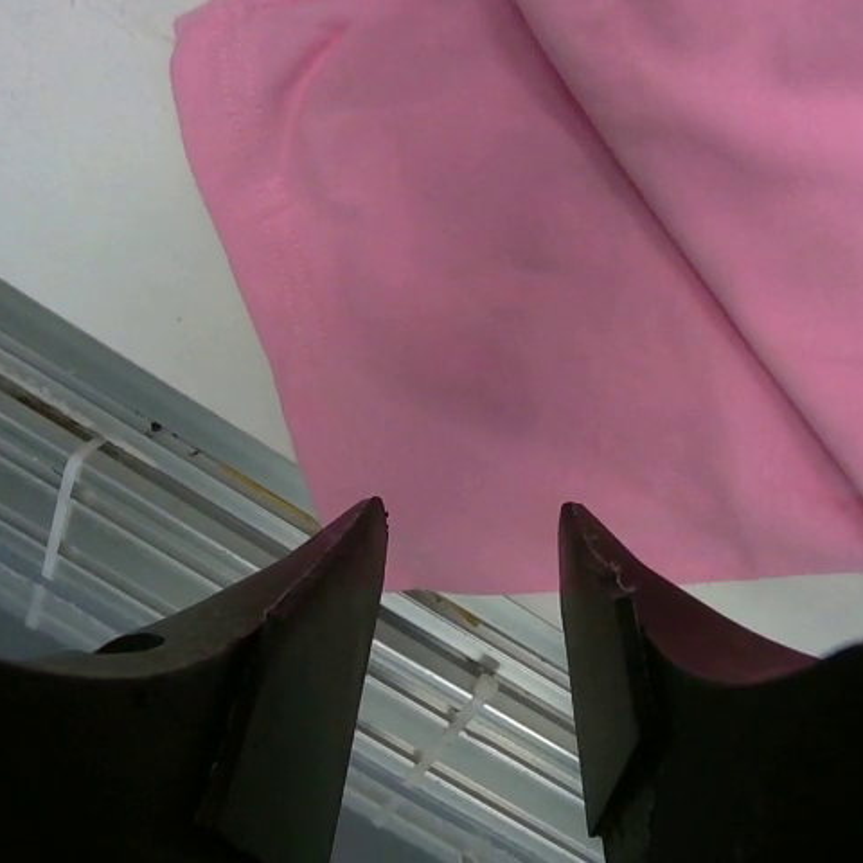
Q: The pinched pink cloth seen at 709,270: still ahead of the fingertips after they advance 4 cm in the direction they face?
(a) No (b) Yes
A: b
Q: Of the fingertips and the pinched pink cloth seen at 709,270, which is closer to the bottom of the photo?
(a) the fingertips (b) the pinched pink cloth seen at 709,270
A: a
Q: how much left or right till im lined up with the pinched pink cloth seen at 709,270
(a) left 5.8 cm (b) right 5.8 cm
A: b
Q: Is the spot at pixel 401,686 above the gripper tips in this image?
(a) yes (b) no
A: b
